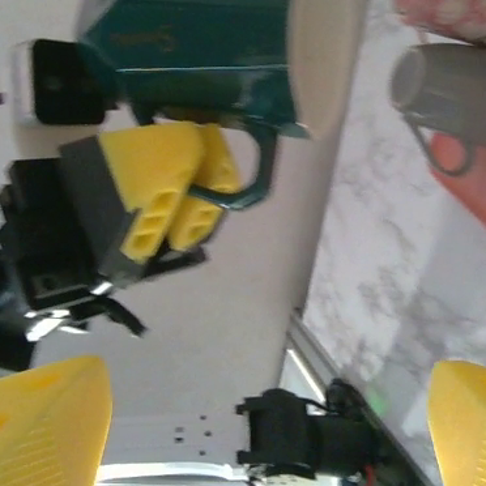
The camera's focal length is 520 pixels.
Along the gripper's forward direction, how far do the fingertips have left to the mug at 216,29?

about 0.137 metres

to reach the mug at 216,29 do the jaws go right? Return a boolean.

false

